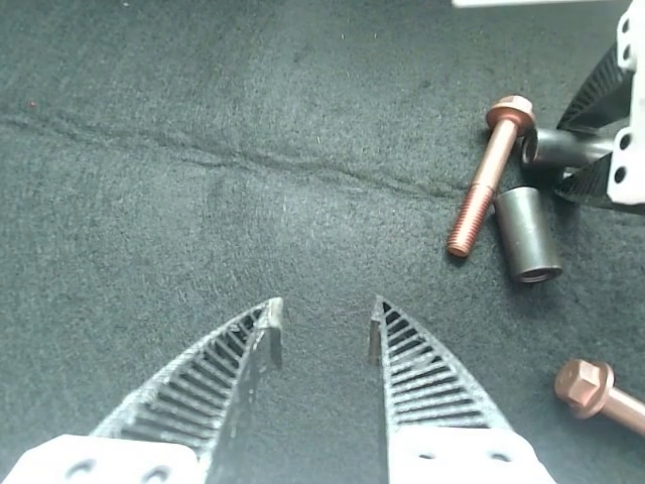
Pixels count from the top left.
Question: How far is the surface at x=462, y=160 from me, looking through this camera?
Answer: 0.190 metres.

Question: Tell me how far into the scene the surface at x=47, y=263 sits, measured from the camera.
Answer: 0.172 metres.

Question: Less than 0.1 metres between the lens and the surface at x=329, y=67?
Answer: No.

